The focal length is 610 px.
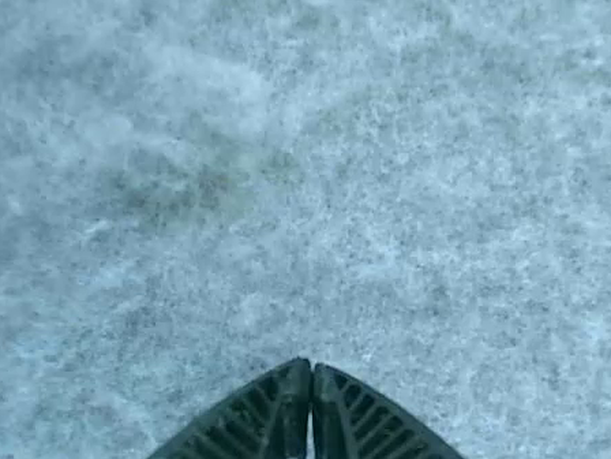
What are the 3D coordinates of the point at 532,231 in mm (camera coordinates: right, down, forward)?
(51, 0, 136)

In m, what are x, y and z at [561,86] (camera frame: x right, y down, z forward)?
(0.060, -0.033, 0.142)

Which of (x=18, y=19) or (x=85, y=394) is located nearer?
(x=85, y=394)

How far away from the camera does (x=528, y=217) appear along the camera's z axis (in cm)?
13.7

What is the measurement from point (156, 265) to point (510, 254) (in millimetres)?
80

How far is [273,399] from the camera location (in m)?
0.114

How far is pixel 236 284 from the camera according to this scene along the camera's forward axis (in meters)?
0.140

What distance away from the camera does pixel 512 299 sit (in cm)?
13.3

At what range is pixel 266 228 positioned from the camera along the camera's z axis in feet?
0.465

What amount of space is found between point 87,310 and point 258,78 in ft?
0.217

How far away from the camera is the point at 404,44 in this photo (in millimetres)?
148

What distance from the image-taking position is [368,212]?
140 millimetres

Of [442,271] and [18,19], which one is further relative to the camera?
[18,19]

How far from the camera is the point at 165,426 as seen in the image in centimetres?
13.4

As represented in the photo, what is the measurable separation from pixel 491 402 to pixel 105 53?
12.1 centimetres

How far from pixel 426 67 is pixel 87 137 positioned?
81mm

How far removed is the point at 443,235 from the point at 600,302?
0.123ft

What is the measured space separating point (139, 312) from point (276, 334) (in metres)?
0.031

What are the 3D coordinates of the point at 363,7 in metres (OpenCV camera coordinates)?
(0.014, -0.053, 0.151)

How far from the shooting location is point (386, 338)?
134 millimetres
